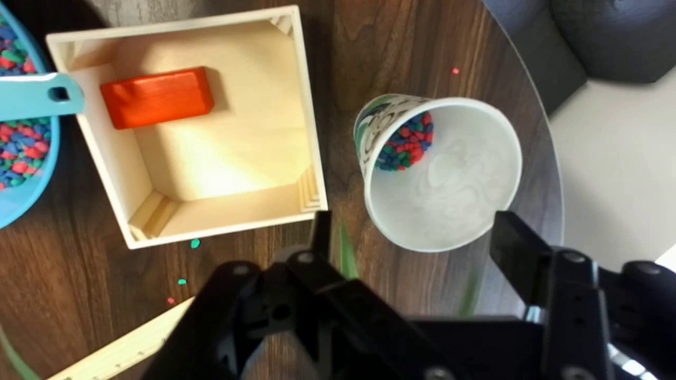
Please report the distance between the lens and the red block at pixel (x=158, y=98).
A. 25 centimeters B. 55 centimeters
A. 25 centimeters

Please report the distance between the lens and the pale wooden box at pixel (x=221, y=153).
A. 19 centimeters B. 30 centimeters
B. 30 centimeters

Please report the distance between the lens and the spot at (x=392, y=95).
A. 6 centimeters B. 17 centimeters C. 29 centimeters D. 10 centimeters
C. 29 centimeters

Please report the distance between the lens and the spot at (x=588, y=129).
A. 101 centimeters B. 419 centimeters C. 205 centimeters
A. 101 centimeters

Please report the distance between the lens and the spot at (x=495, y=284).
A. 41 centimeters B. 75 centimeters
A. 41 centimeters

